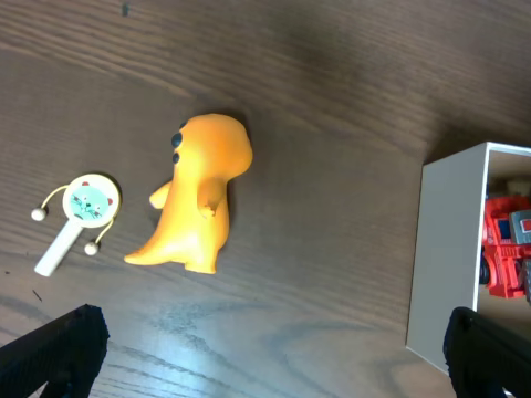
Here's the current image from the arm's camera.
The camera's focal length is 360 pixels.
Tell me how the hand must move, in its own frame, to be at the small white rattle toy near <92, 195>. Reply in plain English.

In the end effector's own frame, reaching the small white rattle toy near <92, 195> takes a move of 167 millimetres left, 72 millimetres down and 231 millimetres forward.

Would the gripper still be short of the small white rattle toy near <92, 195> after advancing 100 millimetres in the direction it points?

Yes.

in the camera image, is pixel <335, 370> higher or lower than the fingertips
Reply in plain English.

In the camera image, pixel <335, 370> appears lower than the fingertips.

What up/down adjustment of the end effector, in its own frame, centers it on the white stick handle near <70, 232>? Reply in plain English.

The up/down offset of the white stick handle near <70, 232> from the tool axis, in the tool frame, is 100 millimetres down.

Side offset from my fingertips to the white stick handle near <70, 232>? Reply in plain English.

The lateral offset of the white stick handle near <70, 232> from the gripper fingertips is 185 millimetres left.

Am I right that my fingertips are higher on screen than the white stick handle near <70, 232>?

No.

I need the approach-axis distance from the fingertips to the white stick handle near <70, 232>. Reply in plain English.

Measured along the approach axis, the fingertips are short of the white stick handle near <70, 232> by 210 millimetres.

